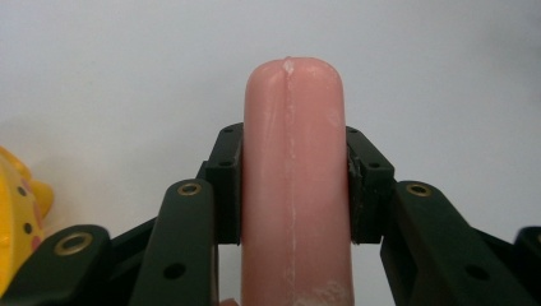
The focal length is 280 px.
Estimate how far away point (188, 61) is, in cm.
24.7
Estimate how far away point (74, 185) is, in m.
0.194
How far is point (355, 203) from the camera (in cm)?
8.2
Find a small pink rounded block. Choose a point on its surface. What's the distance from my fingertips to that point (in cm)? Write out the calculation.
Where the fingertips would meet: pixel (282, 141), depth ≈ 10.8 cm
Small pink rounded block: pixel (295, 212), depth ≈ 7.7 cm
Ahead = object depth - fingertip depth = 7.7 - 10.8 = -3.1 cm
Right of the fingertips ≈ 0.2 cm
Down from the fingertips ≈ 2.1 cm
Distance = sqrt(ahead^2 + right^2 + down^2) = sqrt((-3.1)^2 + 0.2^2 + 2.1^2) = 3.7 cm
